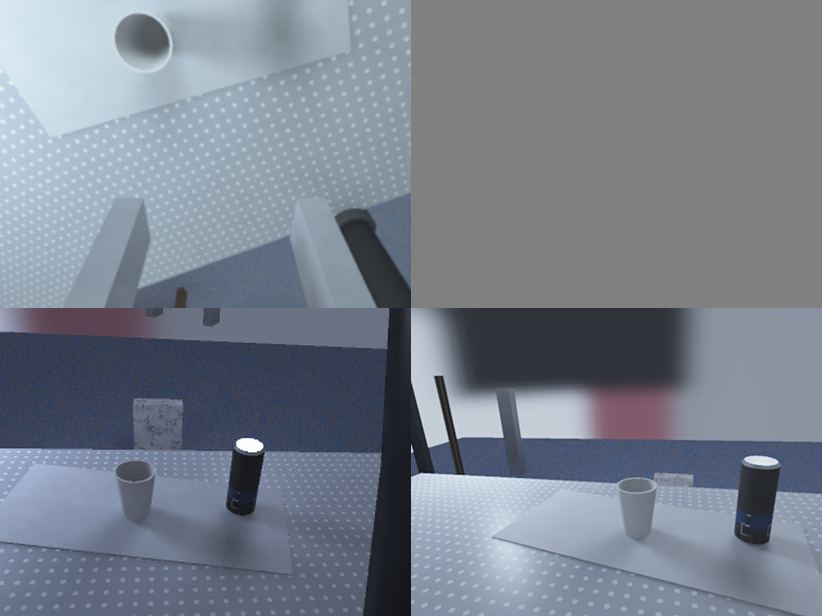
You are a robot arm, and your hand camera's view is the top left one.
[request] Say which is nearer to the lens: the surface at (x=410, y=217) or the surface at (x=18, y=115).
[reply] surface at (x=18, y=115)
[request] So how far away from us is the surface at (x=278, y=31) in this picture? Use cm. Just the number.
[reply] 39.5
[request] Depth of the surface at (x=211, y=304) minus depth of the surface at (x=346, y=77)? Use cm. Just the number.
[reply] 182.2
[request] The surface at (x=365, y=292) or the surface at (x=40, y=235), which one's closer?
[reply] surface at (x=365, y=292)
